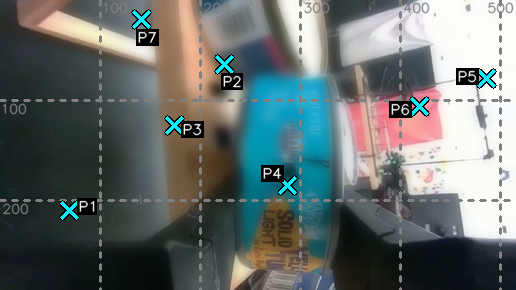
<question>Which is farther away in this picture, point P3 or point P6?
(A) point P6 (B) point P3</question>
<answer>(A)</answer>
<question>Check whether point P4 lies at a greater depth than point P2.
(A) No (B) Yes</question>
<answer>(A)</answer>
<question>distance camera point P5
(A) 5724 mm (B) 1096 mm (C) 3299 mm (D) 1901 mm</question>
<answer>(C)</answer>
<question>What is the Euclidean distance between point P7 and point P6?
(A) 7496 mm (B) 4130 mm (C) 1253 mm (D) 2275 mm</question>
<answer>(B)</answer>
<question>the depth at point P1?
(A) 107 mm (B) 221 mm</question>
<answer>(B)</answer>
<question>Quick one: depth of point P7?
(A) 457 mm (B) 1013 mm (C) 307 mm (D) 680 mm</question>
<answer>(C)</answer>
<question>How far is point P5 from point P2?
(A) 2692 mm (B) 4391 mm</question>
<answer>(B)</answer>
